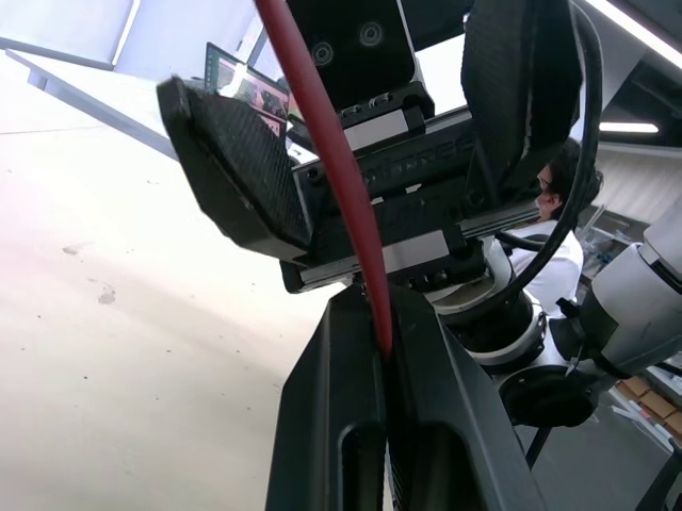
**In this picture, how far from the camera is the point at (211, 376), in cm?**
Looks like 26.3 cm.

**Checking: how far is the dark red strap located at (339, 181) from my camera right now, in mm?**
59 mm, roughly.

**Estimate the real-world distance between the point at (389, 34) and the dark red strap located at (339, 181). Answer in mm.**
Looks like 93 mm.

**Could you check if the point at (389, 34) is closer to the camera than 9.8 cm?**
no

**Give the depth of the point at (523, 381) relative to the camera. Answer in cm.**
The camera is 26.7 cm from the point at (523, 381).

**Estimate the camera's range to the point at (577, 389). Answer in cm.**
It's about 26.5 cm away.

